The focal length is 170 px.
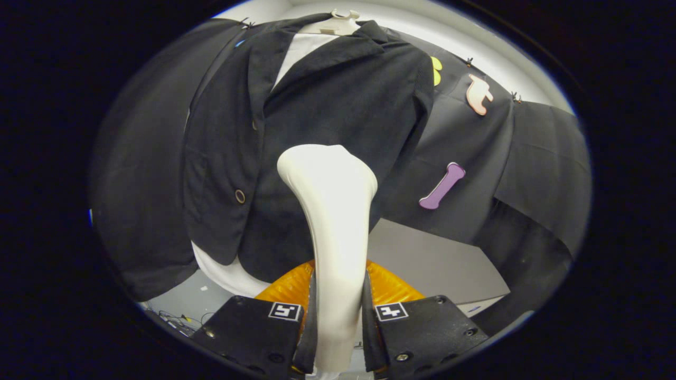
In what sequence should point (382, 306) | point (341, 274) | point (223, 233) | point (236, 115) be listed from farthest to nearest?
point (223, 233)
point (236, 115)
point (341, 274)
point (382, 306)

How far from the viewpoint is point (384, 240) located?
1.278 feet

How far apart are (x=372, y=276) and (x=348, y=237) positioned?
0.037 meters

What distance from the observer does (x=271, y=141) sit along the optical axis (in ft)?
0.650

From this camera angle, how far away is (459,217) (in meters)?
0.753

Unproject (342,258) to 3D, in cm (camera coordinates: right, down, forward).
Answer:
(0.0, 4.7, 10.9)

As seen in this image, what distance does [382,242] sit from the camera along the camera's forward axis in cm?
37.9

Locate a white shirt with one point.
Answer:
(301, 50)

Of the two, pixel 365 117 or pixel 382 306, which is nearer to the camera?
pixel 382 306

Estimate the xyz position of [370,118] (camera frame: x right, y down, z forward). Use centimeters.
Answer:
(3.8, -11.9, 20.5)

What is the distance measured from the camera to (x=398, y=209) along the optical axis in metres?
0.749

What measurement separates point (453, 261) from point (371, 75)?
0.524 m

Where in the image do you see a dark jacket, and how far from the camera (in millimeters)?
(322, 105), 193 millimeters

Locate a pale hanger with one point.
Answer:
[343,16]

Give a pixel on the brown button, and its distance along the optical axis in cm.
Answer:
(240,196), 22.0 cm

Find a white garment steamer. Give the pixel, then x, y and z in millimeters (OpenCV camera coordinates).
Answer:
[332,211], at (-6, 11, 120)

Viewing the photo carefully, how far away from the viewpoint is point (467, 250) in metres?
0.460

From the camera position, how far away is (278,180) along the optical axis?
218 mm

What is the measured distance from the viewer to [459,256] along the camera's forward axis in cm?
41.1

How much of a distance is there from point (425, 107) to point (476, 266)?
528 mm

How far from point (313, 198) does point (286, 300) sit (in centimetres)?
8.1

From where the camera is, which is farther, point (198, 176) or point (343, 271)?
point (198, 176)
